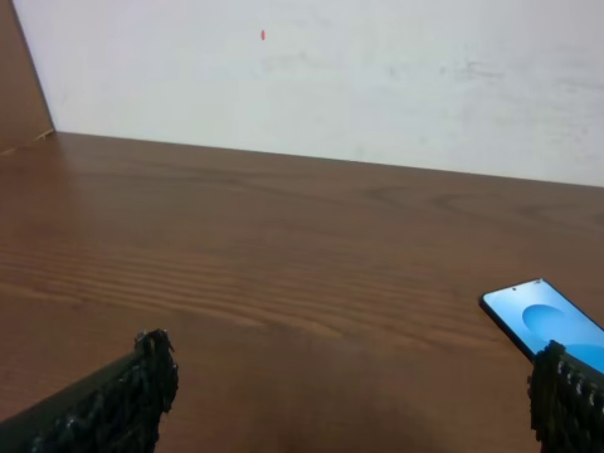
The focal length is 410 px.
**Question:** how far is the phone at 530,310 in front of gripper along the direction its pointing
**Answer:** 20.8 centimetres ahead.

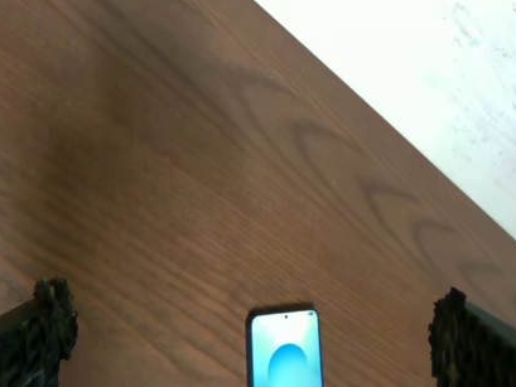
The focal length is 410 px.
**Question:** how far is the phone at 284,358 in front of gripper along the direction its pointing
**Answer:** 17.6 centimetres ahead.

